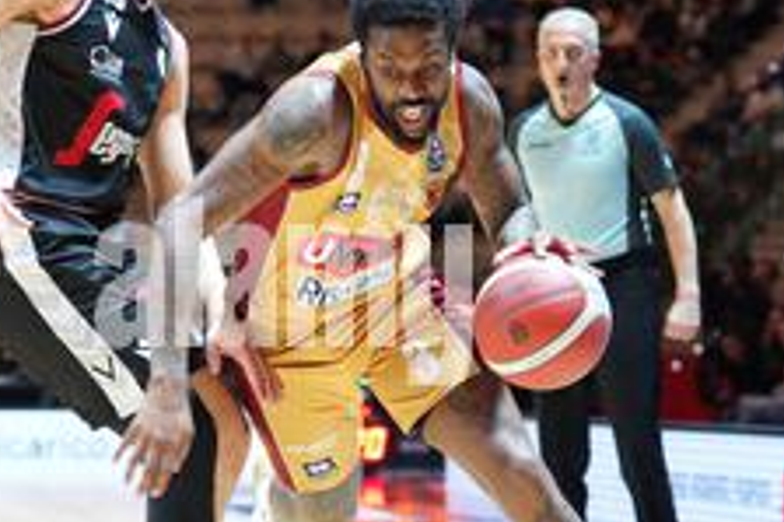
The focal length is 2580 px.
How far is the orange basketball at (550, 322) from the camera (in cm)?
521.9
